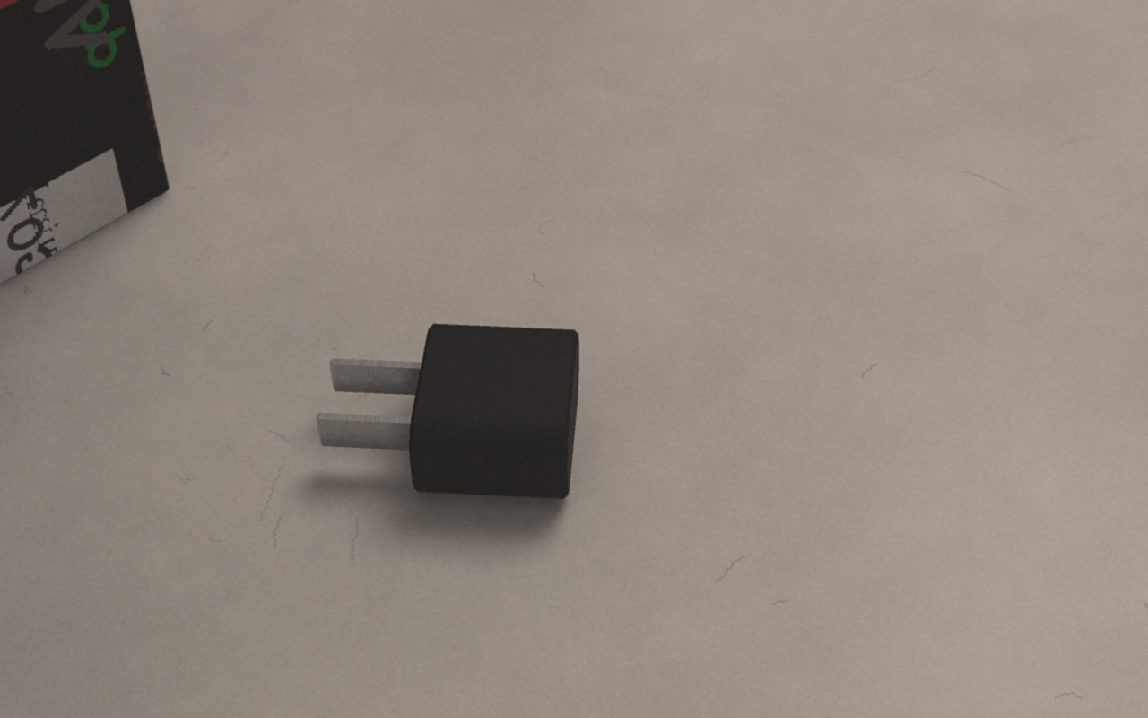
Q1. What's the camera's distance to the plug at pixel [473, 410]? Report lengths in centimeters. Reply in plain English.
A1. The distance from the camera to the plug at pixel [473, 410] is 26.8 cm.

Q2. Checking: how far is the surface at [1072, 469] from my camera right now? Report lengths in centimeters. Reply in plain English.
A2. From the viewpoint of this photo, the surface at [1072, 469] is 28.1 cm away.

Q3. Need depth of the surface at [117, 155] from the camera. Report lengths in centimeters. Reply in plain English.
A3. Along the camera's viewing axis, the surface at [117, 155] is 32.1 cm out.

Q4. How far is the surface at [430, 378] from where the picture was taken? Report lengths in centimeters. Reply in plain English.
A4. The picture puts the surface at [430, 378] at a depth of 27.4 cm.

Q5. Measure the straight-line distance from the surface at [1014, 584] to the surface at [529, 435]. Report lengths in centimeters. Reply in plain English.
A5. The segment joining the surface at [1014, 584] and the surface at [529, 435] has a length of 7.8 cm.

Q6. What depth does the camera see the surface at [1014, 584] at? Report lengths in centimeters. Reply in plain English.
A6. The surface at [1014, 584] is at a depth of 26.3 cm.

